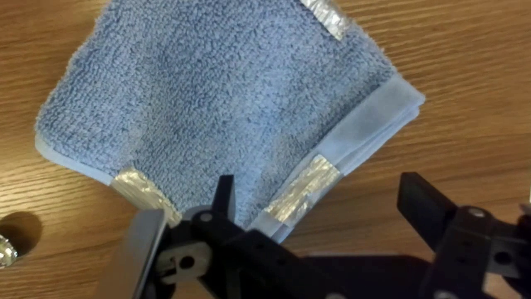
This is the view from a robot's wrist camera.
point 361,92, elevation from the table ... 3 cm.
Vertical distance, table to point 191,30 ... 3 cm.
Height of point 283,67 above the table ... 3 cm.
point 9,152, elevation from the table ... 0 cm.
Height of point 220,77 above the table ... 3 cm.
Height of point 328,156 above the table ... 2 cm.
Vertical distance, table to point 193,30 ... 3 cm.
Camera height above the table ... 20 cm.
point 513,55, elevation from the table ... 0 cm.
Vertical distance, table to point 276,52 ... 3 cm.
